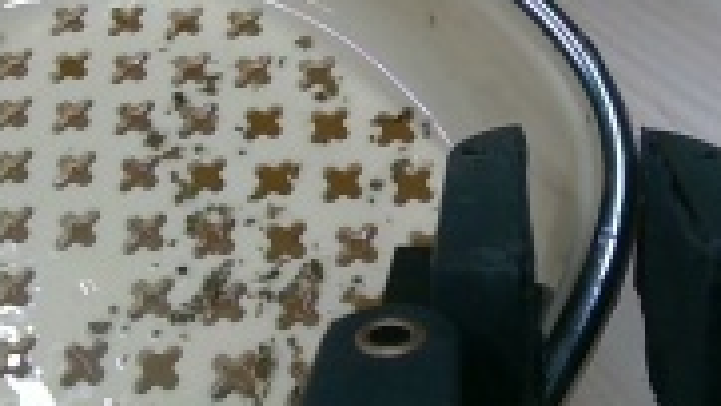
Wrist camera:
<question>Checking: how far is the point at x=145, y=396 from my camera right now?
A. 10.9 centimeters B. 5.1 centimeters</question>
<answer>A</answer>
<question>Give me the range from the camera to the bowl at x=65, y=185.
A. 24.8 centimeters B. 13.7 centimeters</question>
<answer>B</answer>
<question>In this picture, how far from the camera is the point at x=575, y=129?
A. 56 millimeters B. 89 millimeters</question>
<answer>B</answer>
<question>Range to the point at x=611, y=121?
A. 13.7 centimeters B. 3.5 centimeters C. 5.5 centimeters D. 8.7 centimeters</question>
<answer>D</answer>
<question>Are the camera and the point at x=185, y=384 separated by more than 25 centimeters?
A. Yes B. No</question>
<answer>B</answer>
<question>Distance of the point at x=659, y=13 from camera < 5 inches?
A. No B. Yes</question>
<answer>A</answer>
